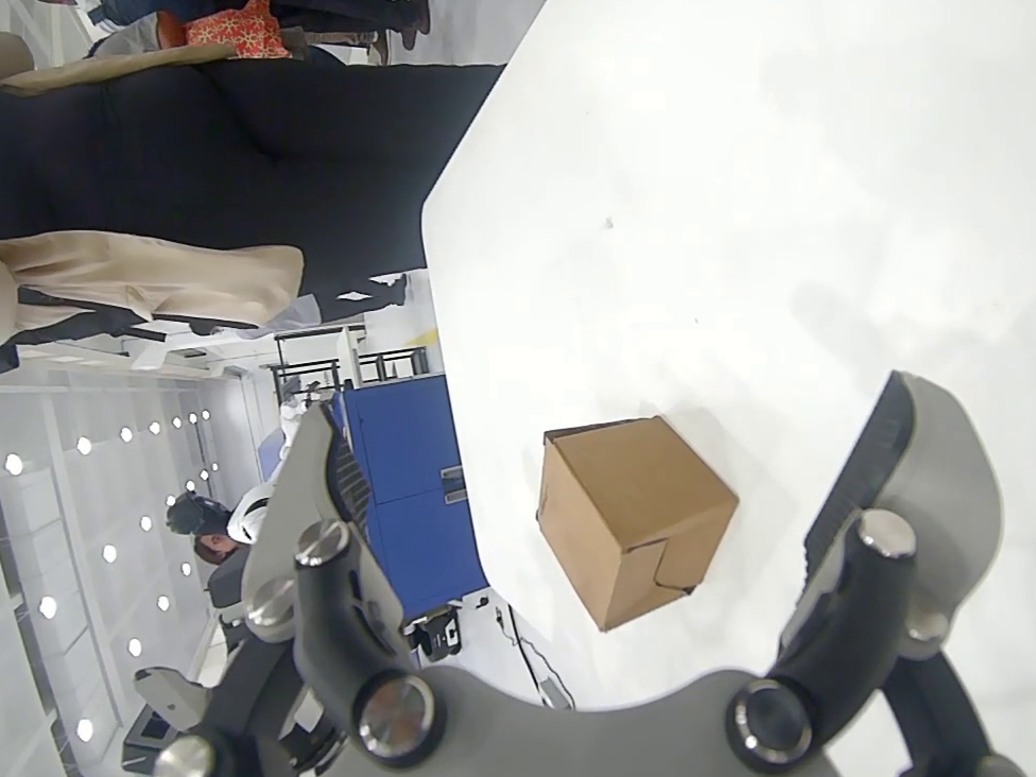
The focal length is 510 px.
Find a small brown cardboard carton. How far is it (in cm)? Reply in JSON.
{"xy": [632, 516], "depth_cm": 26.1}
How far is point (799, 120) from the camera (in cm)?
21.7
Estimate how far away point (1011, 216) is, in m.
0.16
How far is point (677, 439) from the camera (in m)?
0.31
